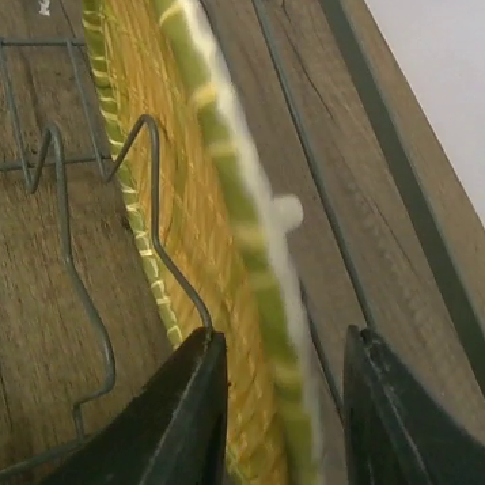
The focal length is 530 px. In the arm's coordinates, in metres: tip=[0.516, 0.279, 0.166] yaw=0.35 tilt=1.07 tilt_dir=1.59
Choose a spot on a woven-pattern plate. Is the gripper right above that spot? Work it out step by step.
Woven-pattern plate: at (165, 114)
Spot straight below the gripper: (94, 422)
Gap right in the image ≈ -0.018 m (measured in the arm's xy plane; from this camera angle, the point appears right of the landing spot)
Gap up in the image ≈ 0.069 m
Image right, in the arm's axes = (cos(yaw), sin(yaw)) = (cos(0.35), sin(0.35)) = (0.939, 0.343)
Image up, in the arm's axes = (-sin(yaw), cos(yaw)) = (-0.343, 0.939)
Move = gap right * image right + gap up * image up = -0.018 * (0.939, 0.343) + 0.069 * (-0.343, 0.939) = (-0.041, 0.059) m
Target = tip + move = (0.516, 0.279) + (-0.041, 0.059) = (0.475, 0.338) m
Length of the move = sqrt((-0.041)^2 + 0.059^2) = 0.072 m
Lined up (within 0.02 m)? 0.072 >= 0.02, so no
